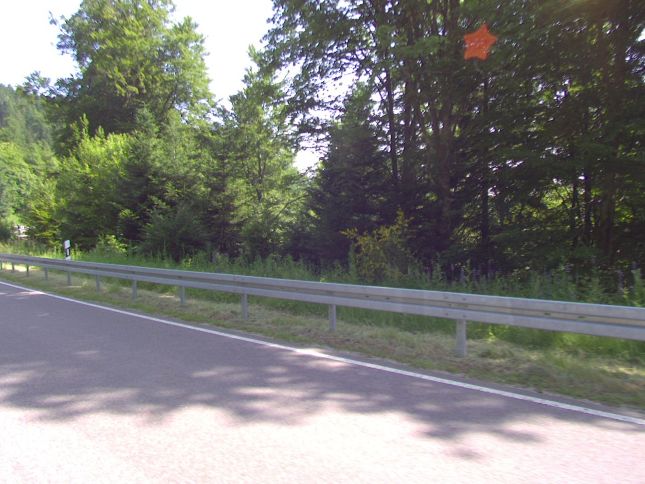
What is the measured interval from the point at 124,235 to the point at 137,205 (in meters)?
1.70

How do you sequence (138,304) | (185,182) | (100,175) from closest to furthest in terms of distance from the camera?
(138,304)
(185,182)
(100,175)

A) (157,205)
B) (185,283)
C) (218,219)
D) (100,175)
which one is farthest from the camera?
(100,175)

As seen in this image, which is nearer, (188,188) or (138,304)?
(138,304)

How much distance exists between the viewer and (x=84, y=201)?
2828 centimetres

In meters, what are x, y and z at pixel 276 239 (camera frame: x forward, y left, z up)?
(19.01, 1.81, 0.12)

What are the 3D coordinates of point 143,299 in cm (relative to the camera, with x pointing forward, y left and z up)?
(1095, 409, -127)

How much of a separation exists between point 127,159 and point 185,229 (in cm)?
795

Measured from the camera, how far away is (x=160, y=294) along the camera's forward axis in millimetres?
12958

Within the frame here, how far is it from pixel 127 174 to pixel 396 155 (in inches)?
637

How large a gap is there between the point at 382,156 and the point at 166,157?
461 inches

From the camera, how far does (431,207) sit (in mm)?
16242

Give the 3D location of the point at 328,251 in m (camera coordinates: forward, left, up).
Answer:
(18.42, -0.23, -0.35)

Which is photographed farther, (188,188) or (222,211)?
(188,188)

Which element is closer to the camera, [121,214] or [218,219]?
[218,219]

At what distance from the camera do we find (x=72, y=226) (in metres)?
28.7

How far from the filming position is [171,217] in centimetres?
2347

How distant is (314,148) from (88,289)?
734 cm

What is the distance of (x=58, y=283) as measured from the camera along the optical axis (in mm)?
14912

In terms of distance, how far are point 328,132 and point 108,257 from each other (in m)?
10.2

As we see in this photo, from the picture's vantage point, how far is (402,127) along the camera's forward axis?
1813 cm

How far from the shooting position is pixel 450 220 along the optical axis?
15.9 metres

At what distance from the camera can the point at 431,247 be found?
16225 millimetres
